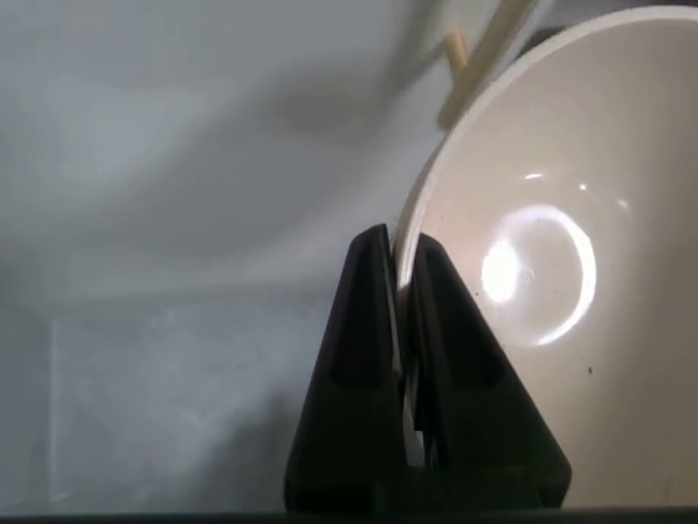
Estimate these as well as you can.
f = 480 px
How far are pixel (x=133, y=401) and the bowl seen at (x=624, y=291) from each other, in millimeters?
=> Roughly 657 millimeters in a straight line.
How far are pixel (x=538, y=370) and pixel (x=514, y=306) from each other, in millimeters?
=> Roughly 27 millimeters in a straight line.
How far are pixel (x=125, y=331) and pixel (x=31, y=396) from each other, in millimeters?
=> Roughly 133 millimeters in a straight line.
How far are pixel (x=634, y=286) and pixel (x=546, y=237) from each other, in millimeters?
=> Roughly 42 millimeters in a straight line.
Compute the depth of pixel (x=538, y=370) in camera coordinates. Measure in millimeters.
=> Close to 181 millimeters.
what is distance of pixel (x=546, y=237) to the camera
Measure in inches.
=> It's roughly 7.0 inches from the lens.
